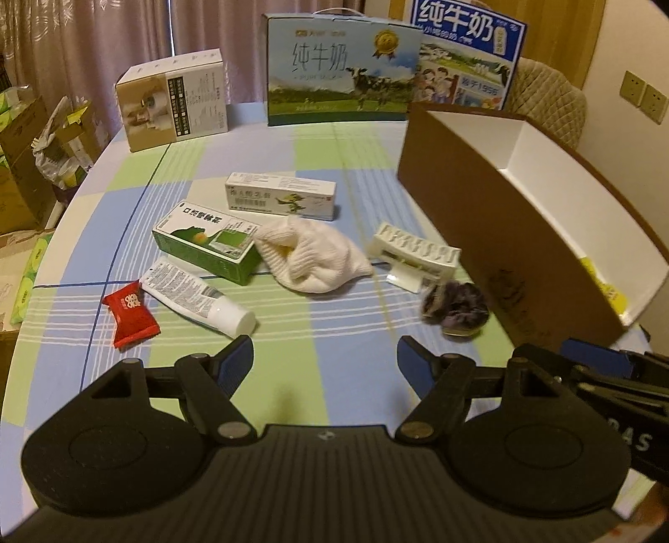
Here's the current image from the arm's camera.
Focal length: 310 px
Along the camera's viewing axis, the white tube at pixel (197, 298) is 25.9 cm out.
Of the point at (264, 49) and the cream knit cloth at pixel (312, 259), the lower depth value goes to the cream knit cloth at pixel (312, 259).
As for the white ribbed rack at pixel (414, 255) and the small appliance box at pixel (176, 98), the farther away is the small appliance box.
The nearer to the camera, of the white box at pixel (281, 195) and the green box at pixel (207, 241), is the green box.
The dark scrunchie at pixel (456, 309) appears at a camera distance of 26.4 cm.
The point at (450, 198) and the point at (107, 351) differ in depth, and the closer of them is the point at (107, 351).
